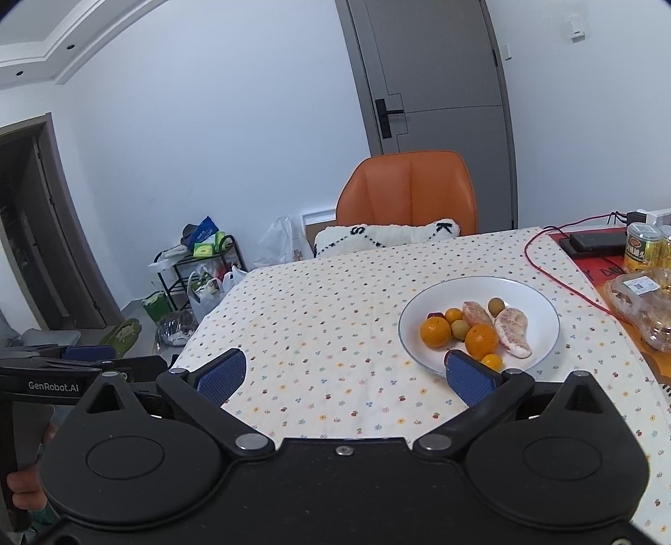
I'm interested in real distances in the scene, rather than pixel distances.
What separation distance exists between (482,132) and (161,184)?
2.159 metres

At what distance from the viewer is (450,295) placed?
0.438 meters

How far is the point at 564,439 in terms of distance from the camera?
1.88 inches

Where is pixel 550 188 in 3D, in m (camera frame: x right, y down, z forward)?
(1.017, -0.440, 1.259)

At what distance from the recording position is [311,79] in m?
1.541

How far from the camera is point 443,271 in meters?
0.552

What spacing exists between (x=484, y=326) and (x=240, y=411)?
1.038ft

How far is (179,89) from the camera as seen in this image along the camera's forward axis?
1574 millimetres

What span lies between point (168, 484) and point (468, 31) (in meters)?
2.056

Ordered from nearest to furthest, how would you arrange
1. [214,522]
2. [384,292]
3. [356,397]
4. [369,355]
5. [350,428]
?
[214,522] < [350,428] < [356,397] < [369,355] < [384,292]

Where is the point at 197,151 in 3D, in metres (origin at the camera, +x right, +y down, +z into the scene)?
(-0.969, -0.827, 1.784)

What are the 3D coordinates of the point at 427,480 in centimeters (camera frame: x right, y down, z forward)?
(1.5, 3.6, 4.6)

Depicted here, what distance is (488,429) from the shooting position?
6.1cm

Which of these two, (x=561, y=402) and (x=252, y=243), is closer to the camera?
(x=561, y=402)

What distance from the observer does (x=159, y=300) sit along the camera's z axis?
201.8 centimetres

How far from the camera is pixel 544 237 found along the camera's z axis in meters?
0.573

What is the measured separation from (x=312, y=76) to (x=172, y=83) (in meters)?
0.969

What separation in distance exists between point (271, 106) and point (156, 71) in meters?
0.943

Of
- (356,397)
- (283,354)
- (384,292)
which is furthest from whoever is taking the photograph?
(384,292)

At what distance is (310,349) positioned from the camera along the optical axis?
44.3 cm

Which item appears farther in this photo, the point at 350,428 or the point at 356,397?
the point at 356,397

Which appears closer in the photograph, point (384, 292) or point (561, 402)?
point (561, 402)

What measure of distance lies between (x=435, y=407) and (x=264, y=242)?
1.595 metres
